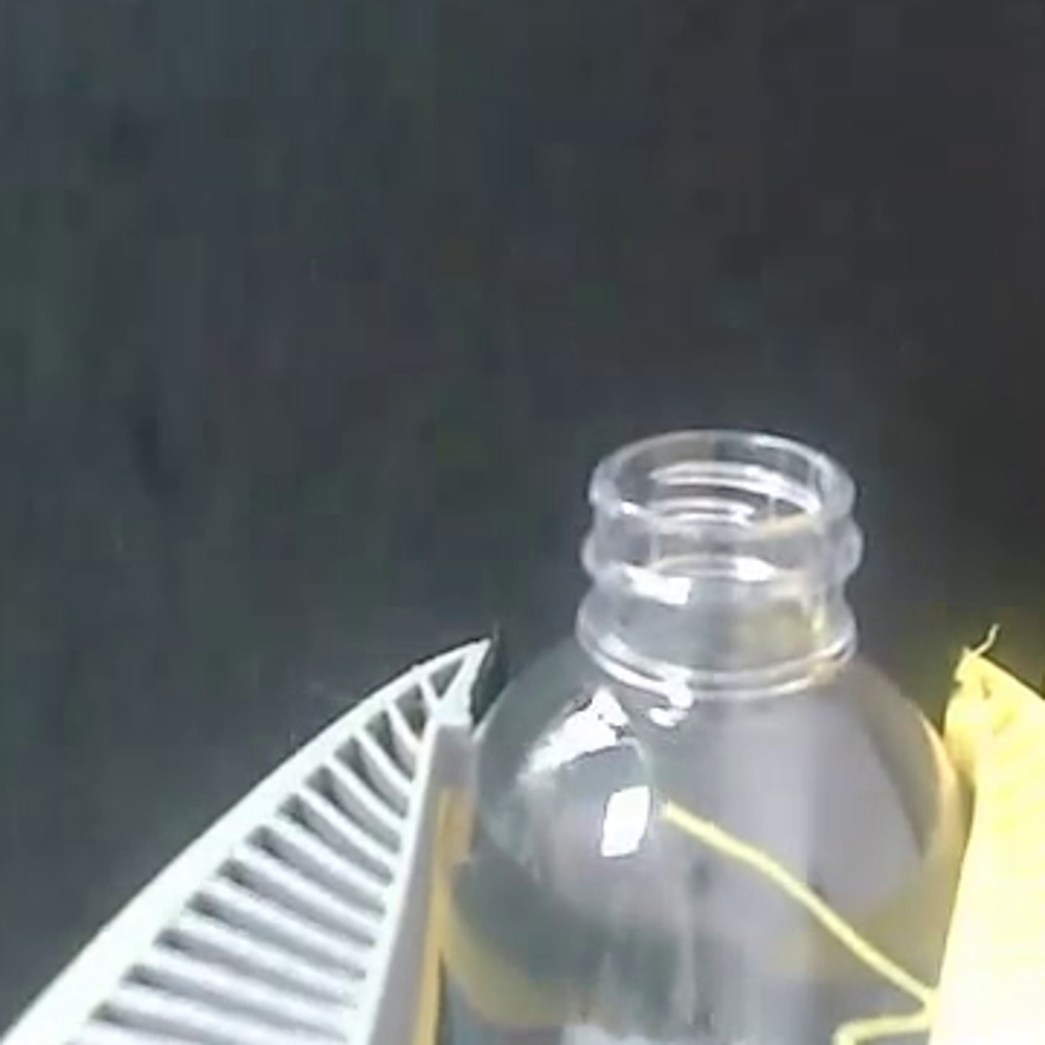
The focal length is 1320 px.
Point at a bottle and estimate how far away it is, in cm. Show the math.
Position in the image: (698, 761)
Edge pixels: (471, 821), (965, 821)
Size in the image = 965 - 471 = 494 px
Physical size ≈ 4.1 cm
Depth = focal length · physical size / size in the image = 1320 · 4.1 / 494 = 11.0 cm
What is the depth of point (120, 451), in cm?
26.6
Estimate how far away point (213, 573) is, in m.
0.259
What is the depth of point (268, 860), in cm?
9.8
